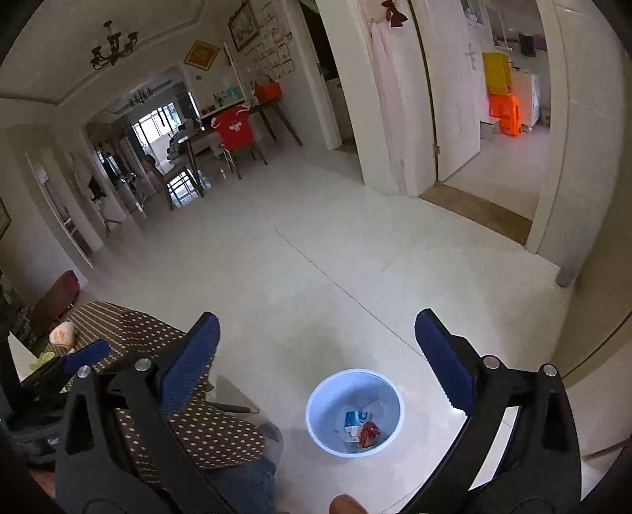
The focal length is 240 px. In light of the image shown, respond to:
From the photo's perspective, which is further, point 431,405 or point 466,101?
point 466,101

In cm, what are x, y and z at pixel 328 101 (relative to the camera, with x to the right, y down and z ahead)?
(12.1, -154.8, 230.6)

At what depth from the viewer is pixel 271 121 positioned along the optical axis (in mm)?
3229

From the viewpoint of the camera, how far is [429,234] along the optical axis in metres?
1.265

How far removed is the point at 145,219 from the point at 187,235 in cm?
161.6

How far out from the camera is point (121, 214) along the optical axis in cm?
327.3

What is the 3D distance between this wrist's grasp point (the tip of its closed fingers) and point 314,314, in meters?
1.003

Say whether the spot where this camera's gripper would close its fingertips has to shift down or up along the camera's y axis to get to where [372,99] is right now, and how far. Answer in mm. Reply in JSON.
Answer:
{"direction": "up", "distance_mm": 888}

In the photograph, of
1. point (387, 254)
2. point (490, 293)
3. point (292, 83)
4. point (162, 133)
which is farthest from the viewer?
point (162, 133)

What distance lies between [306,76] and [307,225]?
166.9 cm

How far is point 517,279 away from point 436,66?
1.340 m

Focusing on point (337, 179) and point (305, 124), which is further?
point (305, 124)

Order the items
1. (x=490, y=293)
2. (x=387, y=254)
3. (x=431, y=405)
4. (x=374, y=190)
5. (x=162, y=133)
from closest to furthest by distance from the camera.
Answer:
(x=431, y=405) < (x=490, y=293) < (x=387, y=254) < (x=374, y=190) < (x=162, y=133)

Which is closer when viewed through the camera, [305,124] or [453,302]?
[453,302]

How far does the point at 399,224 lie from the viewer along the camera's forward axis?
1.389m

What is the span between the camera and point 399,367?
0.801 meters

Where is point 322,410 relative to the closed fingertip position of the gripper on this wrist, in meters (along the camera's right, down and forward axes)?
(0.013, 0.446, 0.466)

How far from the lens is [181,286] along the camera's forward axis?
1525 mm

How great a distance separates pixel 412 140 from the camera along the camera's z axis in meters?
1.300

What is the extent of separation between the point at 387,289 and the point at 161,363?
1095 mm

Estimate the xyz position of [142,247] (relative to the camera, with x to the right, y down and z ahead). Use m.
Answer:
(-1.986, 0.021, 2.246)

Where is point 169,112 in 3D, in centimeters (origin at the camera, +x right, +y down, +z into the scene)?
(-300.1, -269.7, 371.3)

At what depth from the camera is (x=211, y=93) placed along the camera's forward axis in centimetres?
342.7

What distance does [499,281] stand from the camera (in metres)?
0.910

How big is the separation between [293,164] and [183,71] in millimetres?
3032

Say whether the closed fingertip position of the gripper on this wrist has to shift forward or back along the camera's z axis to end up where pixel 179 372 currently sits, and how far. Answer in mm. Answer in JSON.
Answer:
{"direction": "back", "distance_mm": 59}

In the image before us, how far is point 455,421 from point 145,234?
3348mm
